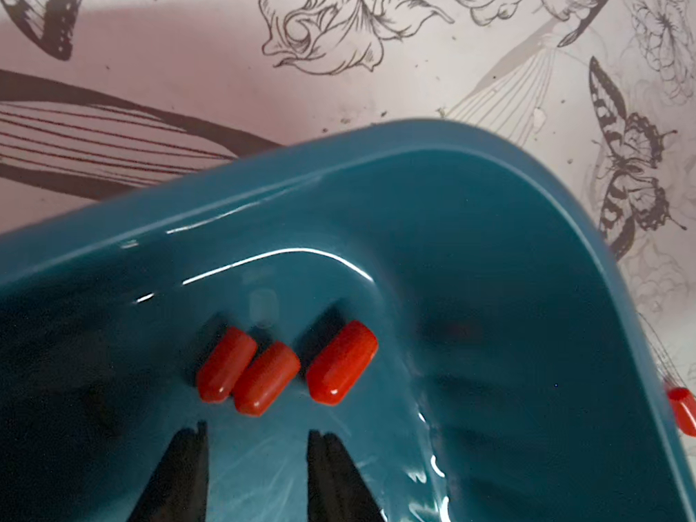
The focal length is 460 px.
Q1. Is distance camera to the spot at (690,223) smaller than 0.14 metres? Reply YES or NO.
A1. NO

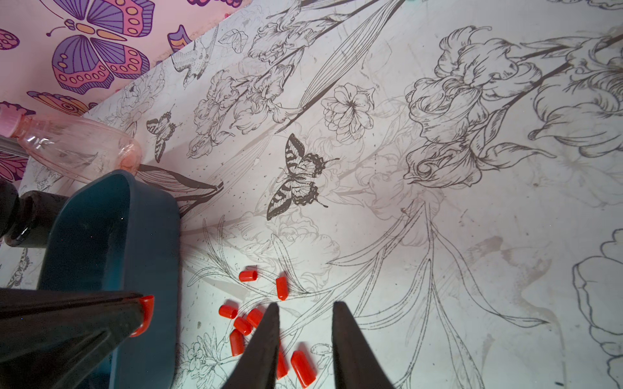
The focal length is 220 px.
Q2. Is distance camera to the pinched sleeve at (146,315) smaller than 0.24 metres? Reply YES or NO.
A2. YES

